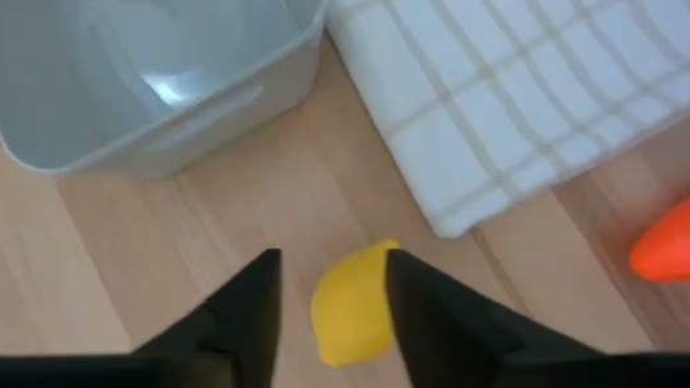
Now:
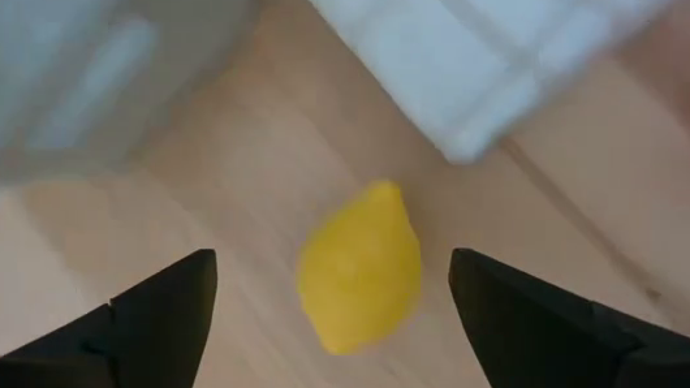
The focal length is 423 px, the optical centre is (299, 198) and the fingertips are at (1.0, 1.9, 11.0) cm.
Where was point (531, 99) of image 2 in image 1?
[504, 208]
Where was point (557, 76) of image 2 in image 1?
[523, 196]
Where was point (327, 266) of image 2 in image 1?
[337, 297]
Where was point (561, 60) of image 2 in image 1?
[527, 187]
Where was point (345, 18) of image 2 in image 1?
[388, 120]
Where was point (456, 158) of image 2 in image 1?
[442, 233]
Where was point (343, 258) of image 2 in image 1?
[350, 293]
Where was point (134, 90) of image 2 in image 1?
[216, 130]
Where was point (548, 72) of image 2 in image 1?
[518, 193]
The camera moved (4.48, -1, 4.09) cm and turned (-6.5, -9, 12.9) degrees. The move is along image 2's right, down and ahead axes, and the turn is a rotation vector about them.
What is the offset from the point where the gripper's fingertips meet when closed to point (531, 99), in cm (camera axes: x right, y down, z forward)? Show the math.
Match in image 1: (504, 208)
Lens distortion: small
With the camera's turn undone = (504, 208) rotated by (6.5, 9, -12.9) degrees = (587, 100)
Shift in x = 587 - 531 = 56 px
Pixels from centre = 587 - 299 = 288 px
Depth = (focal length * move right - pixels from centre * move ahead) / shift = (423 * 4.48 - 288 * 4.09) / 56 = (1895.04 - 1177.92) / 56 = 717.12 / 56 = 12.8 cm
Right of the camera = (x - centre x) * depth / focal length = (531 - 299) * 12.8 / 423 = 7.0 cm
Down from the camera = (y - centre y) * depth / focal length = (99 - 198) * 12.8 / 423 = -3.0 cm
From the fingertips = (right, down, depth) - fingertips = (7.0, -3.0, 12.8) - (1.0, 1.9, 11.0) = (6.0, -4.9, 1.8) cm
Would the fingertips close on that exact spot? no
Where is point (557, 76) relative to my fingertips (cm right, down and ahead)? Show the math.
Match in image 1: (523, 196)
Lens distortion: small
With the camera's turn undone = (523, 196) rotated by (6.5, 9, -12.9) degrees = (608, 81)
Shift in x = 608 - 557 = 51 px
Pixels from centre = 608 - 299 = 309 px
Depth = (focal length * move right - pixels from centre * move ahead) / shift = (423 * 4.48 - 309 * 4.09) / 51 = (1895.04 - 1263.81) / 51 = 631.23 / 51 = 12.4 cm
Right of the camera = (x - centre x) * depth / focal length = (557 - 299) * 12.4 / 423 = 7.6 cm
Down from the camera = (y - centre y) * depth / focal length = (76 - 198) * 12.4 / 423 = -3.6 cm
From the fingertips = (right, down, depth) - fingertips = (7.6, -3.6, 12.4) - (1.0, 1.9, 11.0) = (6.6, -5.5, 1.4) cm
Would the fingertips close on that exact spot? no
